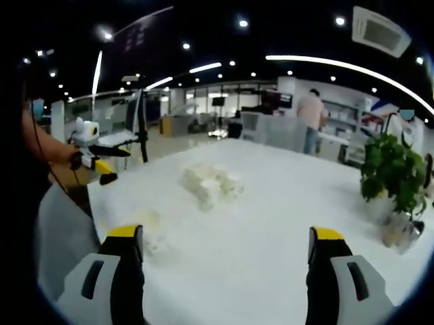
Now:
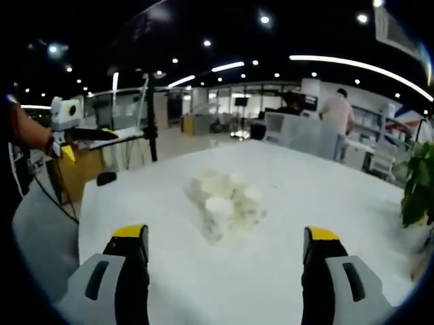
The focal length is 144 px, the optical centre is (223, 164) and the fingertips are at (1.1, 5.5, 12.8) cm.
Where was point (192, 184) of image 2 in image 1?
[184, 180]
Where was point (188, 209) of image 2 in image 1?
[182, 202]
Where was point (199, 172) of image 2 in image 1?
[188, 170]
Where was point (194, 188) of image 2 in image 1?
[185, 184]
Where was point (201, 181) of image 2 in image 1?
[191, 177]
